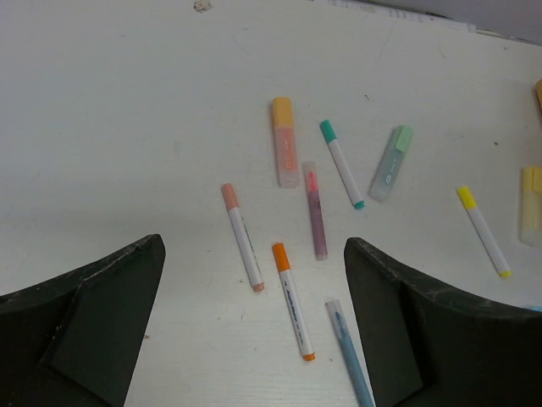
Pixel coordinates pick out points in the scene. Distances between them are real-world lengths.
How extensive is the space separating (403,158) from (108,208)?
36.8cm

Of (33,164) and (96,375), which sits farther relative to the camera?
(33,164)

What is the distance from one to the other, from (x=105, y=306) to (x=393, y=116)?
0.46 metres

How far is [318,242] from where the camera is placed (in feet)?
1.23

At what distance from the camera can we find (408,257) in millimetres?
395

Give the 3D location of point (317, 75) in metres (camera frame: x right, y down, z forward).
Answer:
(0.074, -0.184, 0.464)

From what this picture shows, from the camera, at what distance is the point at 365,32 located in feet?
1.68

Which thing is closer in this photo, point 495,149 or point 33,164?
point 33,164

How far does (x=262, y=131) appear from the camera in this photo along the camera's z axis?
1.367 ft

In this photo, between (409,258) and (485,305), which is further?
(409,258)

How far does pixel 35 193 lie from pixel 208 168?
0.18 meters

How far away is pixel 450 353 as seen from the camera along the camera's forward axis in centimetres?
6.4

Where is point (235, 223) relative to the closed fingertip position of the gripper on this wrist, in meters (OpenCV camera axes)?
(-0.026, 0.002, 0.215)

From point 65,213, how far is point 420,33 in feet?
1.89

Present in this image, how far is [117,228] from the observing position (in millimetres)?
345

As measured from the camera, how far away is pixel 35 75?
38.7 cm

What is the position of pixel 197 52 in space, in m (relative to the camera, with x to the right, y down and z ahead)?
(-0.089, -0.204, 0.440)

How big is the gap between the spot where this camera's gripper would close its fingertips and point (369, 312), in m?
0.06

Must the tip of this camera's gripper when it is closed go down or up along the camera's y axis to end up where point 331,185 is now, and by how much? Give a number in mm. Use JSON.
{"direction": "up", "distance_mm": 43}

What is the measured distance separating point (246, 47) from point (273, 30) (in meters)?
0.06

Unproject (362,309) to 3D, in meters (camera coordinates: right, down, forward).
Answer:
(0.036, 0.038, 0.124)

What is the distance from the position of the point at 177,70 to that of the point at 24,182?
8.65 inches

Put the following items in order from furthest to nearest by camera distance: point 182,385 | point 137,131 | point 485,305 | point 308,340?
point 137,131, point 308,340, point 182,385, point 485,305

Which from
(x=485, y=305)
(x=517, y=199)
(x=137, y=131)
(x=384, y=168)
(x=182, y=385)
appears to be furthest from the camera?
(x=517, y=199)

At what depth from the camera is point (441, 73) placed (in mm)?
512

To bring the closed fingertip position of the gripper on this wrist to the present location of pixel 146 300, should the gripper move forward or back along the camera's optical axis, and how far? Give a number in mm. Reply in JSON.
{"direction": "back", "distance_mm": 20}

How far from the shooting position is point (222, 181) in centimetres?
38.4
